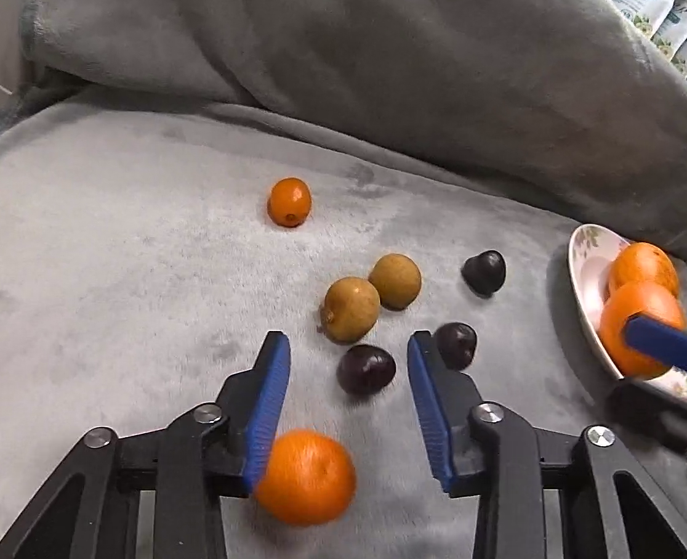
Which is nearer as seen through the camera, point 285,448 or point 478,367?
point 285,448

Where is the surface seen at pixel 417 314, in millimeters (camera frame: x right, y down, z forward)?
(40, 19, 202)

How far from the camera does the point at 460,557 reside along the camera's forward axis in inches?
5.06

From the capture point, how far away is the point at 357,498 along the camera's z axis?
5.38 inches

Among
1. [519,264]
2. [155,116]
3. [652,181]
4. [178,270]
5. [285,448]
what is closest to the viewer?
[285,448]

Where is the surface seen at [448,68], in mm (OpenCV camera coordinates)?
(68, -135, 210)

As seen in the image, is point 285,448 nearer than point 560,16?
Yes

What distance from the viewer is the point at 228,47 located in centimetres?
20.5

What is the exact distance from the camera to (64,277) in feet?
0.469

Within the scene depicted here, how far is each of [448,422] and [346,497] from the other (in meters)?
0.061

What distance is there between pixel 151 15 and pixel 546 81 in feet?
0.894

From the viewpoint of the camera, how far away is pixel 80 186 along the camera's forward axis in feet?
0.558

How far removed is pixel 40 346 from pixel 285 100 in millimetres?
218

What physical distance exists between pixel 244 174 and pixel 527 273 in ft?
0.681

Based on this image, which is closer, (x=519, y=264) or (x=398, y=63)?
(x=398, y=63)

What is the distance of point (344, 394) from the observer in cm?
16.4

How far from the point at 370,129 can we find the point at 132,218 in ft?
0.581

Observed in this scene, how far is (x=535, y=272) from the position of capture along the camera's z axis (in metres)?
0.257

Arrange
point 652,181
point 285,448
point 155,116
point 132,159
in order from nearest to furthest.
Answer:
point 285,448 → point 132,159 → point 155,116 → point 652,181

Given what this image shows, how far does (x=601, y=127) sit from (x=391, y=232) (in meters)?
0.203

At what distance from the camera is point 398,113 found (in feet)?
0.811

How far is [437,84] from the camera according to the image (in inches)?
8.72

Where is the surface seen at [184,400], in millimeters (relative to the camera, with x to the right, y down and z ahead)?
(-63, 49, 138)
